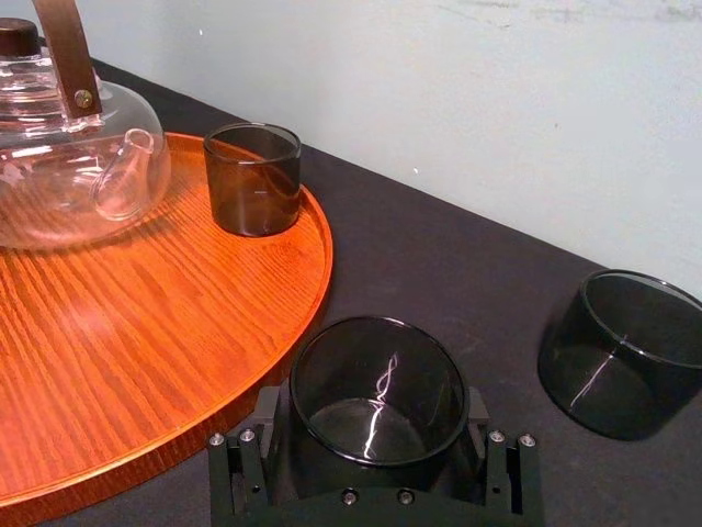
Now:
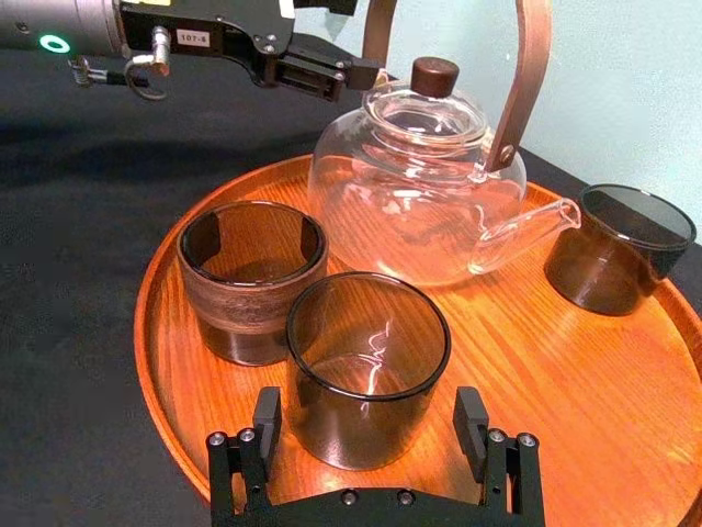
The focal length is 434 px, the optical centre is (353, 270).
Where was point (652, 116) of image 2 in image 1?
[313, 69]
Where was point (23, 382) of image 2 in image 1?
out of view
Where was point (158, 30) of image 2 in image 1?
out of view
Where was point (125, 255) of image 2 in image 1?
out of view
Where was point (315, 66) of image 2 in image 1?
out of view
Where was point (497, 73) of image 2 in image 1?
[198, 48]
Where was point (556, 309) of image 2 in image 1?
[213, 240]
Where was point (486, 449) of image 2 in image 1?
on the gripper
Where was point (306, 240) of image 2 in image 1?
out of view
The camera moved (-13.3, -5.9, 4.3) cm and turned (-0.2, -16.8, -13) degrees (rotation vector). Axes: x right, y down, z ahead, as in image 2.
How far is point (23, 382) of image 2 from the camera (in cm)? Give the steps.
Same point in image 1: out of view, so can't triangulate
Depth ≈ 21.3 cm
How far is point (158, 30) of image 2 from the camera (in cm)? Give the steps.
Same point in image 1: out of view, so can't triangulate
Depth ≈ 25.0 cm
